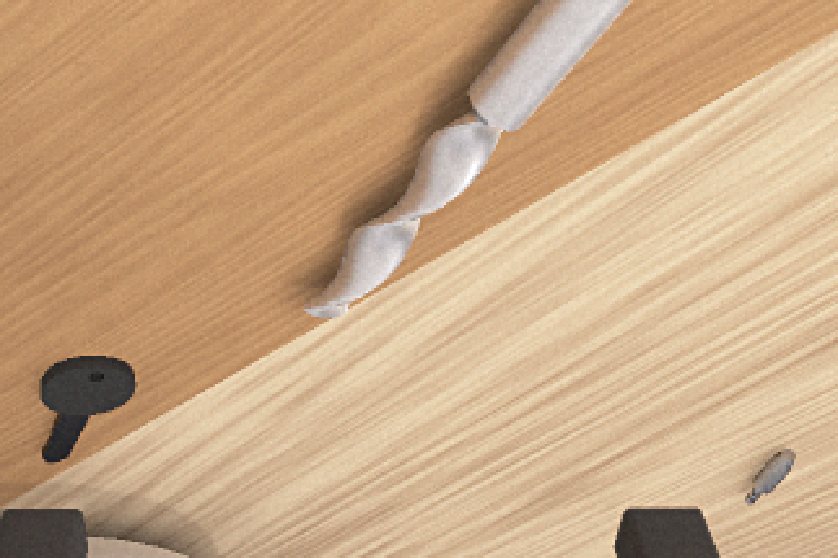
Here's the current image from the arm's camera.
Does the key lie on the left-hand or right-hand side of the gripper? Answer: Looks like left.
hand lined up w/ the drill bit to within 20 millimetres? True or false? Answer: false
What is the forward (approach-axis) distance from the jaw tips to the drill bit (mm)? No need to be exact. Answer: 88 millimetres or so.
How far forward is the plug, measured from the fingertips along where the gripper points (mm)? No need to be exact. Answer: 183 millimetres forward.
